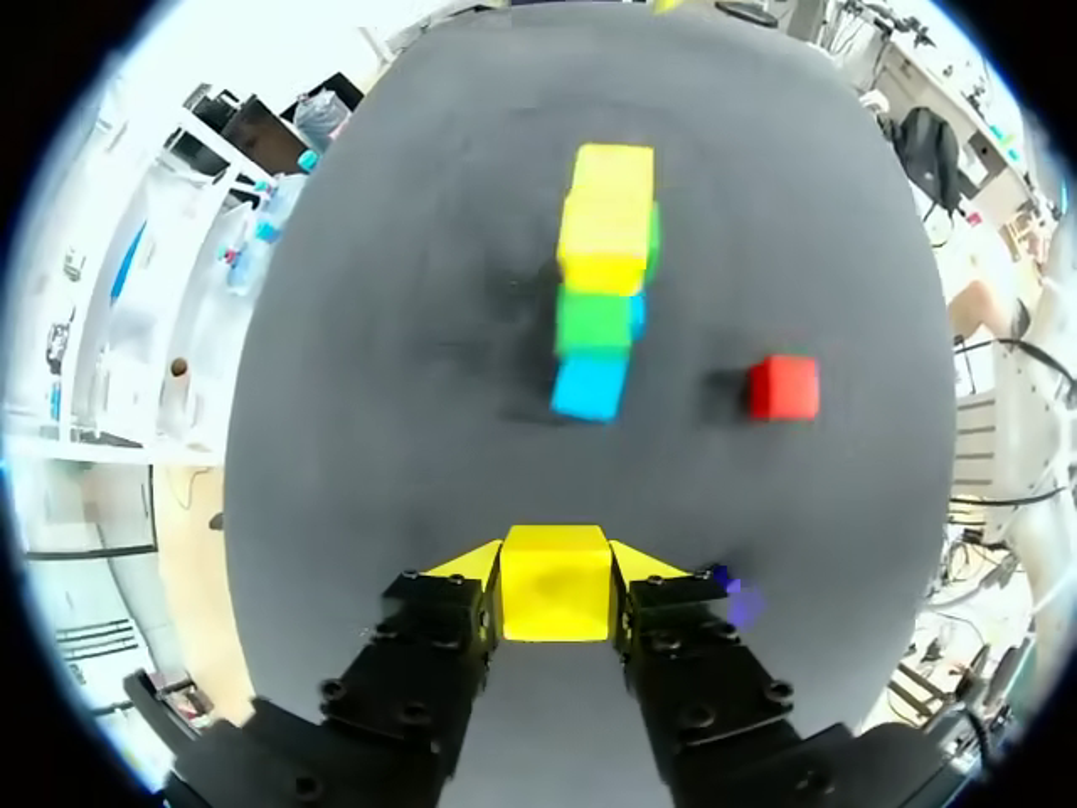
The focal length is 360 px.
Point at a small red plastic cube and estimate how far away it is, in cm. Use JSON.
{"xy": [783, 382], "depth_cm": 15.7}
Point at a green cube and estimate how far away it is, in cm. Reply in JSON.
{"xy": [593, 320], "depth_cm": 14.3}
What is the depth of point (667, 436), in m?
0.192
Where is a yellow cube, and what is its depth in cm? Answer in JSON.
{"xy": [556, 564], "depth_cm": 9.1}
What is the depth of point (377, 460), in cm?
21.5
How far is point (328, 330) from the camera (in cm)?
23.4
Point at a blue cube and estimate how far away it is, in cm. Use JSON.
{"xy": [589, 386], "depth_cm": 17.0}
